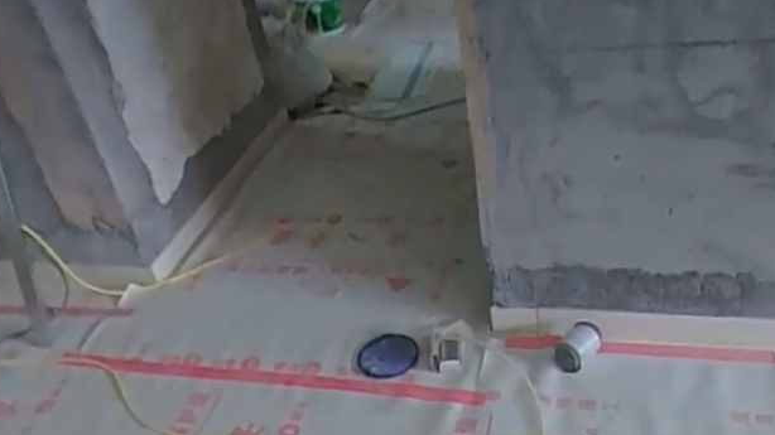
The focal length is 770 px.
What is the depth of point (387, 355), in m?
1.948
